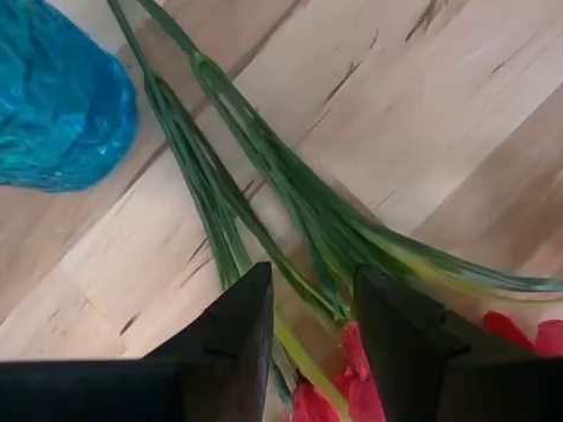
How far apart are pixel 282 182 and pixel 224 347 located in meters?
0.090

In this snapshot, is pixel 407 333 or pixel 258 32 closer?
pixel 407 333

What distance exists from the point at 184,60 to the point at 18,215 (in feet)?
0.308

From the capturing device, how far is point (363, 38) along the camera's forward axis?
0.486 feet

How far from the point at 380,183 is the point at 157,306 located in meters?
0.099

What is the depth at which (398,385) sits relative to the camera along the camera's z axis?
2.98 inches

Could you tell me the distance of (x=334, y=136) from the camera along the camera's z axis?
14.7 cm

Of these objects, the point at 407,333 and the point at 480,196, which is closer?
the point at 407,333

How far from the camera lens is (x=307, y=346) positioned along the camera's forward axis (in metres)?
0.142

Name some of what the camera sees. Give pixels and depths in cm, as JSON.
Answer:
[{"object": "table", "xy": [463, 106], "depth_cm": 14.3}, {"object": "blue vase", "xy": [6, 106], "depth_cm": 9.7}, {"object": "red spray", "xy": [303, 209], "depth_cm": 14.3}]

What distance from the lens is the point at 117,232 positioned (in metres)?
0.152

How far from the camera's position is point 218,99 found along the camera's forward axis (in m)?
0.151

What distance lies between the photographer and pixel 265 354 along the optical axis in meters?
0.088

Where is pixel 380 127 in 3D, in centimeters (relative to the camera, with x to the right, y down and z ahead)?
(3.8, -3.2, 14.6)

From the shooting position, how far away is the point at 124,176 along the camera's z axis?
153 mm

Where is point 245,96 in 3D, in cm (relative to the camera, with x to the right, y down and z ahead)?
(-1.4, -4.5, 15.1)

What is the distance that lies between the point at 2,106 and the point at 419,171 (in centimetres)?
13.2
